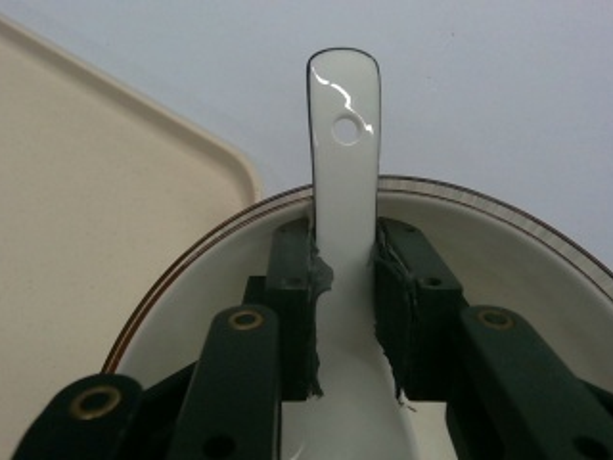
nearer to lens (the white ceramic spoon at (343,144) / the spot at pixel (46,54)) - the white ceramic spoon at (343,144)
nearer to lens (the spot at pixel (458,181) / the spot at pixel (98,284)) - the spot at pixel (98,284)
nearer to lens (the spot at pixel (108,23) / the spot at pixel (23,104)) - the spot at pixel (23,104)
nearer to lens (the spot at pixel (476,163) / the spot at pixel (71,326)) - the spot at pixel (71,326)
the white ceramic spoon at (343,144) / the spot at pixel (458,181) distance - 4.8 inches
